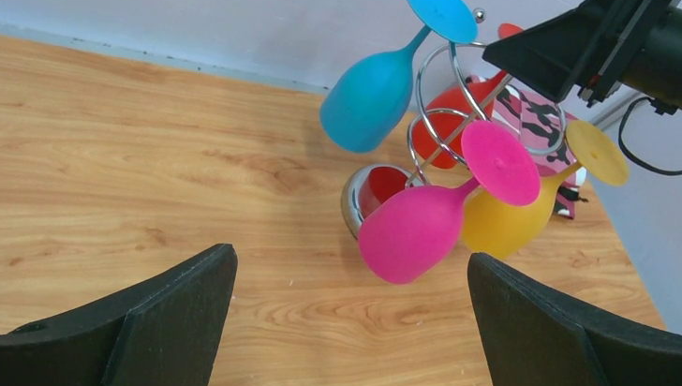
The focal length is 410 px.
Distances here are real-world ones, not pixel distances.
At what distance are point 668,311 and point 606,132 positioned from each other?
381 millimetres

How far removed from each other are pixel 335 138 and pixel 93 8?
1.080ft

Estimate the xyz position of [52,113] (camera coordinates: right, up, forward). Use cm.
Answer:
(-30.2, 8.3, 43.1)

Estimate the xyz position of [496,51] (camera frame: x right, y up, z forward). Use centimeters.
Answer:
(12.7, 11.6, 33.1)

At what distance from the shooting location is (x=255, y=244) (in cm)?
44.7

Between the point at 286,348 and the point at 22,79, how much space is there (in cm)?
39.7

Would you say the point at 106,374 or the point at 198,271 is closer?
the point at 106,374

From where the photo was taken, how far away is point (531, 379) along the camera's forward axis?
9.2 cm

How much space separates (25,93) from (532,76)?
1.622 ft

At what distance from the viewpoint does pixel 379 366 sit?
1.414 feet

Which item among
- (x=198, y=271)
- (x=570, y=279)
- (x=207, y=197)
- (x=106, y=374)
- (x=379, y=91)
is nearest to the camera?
(x=106, y=374)

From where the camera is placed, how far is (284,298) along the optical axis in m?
0.43

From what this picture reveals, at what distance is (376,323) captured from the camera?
0.46 m

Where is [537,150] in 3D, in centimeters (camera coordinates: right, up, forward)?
(32.9, 7.1, 66.9)

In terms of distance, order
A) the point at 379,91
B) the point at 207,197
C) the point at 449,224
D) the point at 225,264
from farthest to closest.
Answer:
the point at 207,197 > the point at 379,91 > the point at 449,224 > the point at 225,264

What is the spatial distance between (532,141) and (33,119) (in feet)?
2.25

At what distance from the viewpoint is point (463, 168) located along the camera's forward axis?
2.207 feet

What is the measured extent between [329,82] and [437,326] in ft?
1.32

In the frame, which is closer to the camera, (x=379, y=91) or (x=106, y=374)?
(x=106, y=374)

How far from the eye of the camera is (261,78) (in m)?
0.60

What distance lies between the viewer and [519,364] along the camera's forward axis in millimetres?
99

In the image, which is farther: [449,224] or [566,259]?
[566,259]

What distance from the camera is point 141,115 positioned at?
47.4 centimetres
